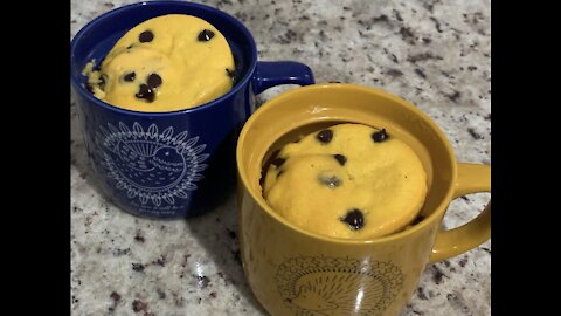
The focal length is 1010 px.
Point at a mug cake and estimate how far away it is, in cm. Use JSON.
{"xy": [347, 183], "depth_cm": 42.2}
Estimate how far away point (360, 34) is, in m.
0.602
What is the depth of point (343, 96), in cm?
45.5
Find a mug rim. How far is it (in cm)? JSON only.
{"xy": [348, 90], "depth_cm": 45.3}
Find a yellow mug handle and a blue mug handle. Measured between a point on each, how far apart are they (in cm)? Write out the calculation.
Yellow mug handle: pixel (475, 226), depth ≈ 44.2 cm
Blue mug handle: pixel (281, 75), depth ≈ 47.8 cm
Gap in the image plane ≈ 10.9 cm
Depth gap = 47.8 - 44.2 = 3.6 cm
Distance = sqrt(gap in the image plane^2 + depth gap^2) = sqrt(10.9^2 + 3.6^2) = 11.5 cm
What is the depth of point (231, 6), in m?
0.612
